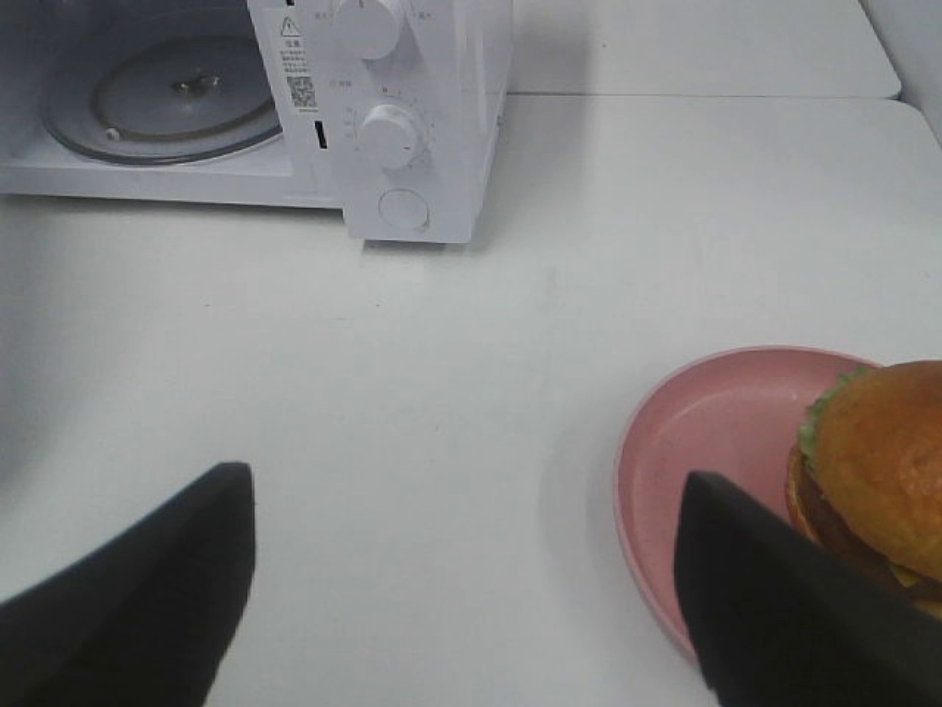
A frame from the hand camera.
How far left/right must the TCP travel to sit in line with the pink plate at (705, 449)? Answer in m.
right by 0.134 meters
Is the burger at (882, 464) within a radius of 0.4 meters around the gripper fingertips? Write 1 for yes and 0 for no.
1
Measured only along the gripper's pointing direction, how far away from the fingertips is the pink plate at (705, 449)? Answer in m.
0.252 meters
